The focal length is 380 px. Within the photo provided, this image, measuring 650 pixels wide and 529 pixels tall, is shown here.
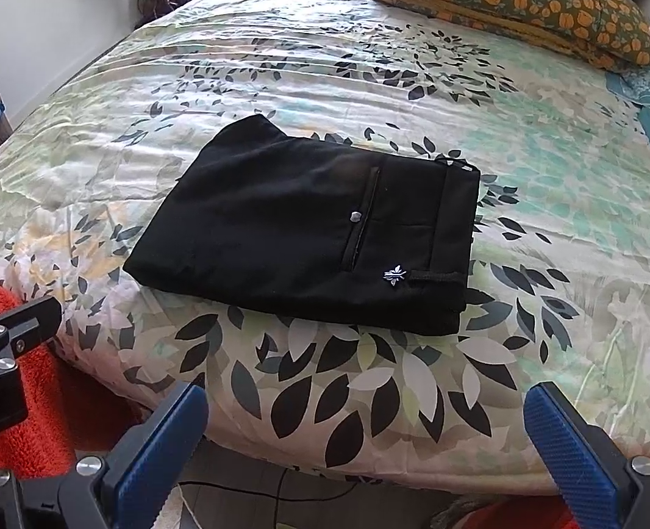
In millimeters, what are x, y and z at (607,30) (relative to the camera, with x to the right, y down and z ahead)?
(801, -708, 708)

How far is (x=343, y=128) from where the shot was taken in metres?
0.541

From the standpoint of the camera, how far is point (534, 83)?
0.717 m

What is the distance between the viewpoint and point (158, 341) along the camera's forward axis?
0.324 meters

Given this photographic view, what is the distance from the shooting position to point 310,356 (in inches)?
12.76

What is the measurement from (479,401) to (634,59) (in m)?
1.186

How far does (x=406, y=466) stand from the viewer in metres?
0.286

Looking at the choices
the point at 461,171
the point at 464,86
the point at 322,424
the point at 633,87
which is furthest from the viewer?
the point at 633,87

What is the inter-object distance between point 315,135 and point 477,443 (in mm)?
445

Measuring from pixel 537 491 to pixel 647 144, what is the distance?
0.835 metres

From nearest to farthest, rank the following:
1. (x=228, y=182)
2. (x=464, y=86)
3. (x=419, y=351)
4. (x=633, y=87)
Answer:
(x=419, y=351) < (x=228, y=182) < (x=464, y=86) < (x=633, y=87)

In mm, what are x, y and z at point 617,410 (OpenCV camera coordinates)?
(294, 149, 274)

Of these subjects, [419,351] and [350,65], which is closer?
[419,351]

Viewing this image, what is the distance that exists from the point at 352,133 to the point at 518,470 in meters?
0.481

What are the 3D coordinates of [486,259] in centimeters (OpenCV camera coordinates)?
(17.8, -0.6, 38.9)

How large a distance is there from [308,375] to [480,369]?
0.515 ft

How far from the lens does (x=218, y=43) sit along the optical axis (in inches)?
29.78

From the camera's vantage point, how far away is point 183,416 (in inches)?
4.04

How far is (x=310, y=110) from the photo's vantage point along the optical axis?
1.868 feet

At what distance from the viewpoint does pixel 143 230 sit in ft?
1.313

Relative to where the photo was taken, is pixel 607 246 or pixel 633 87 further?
pixel 633 87

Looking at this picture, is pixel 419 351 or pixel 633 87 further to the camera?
pixel 633 87

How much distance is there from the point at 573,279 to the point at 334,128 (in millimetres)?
393
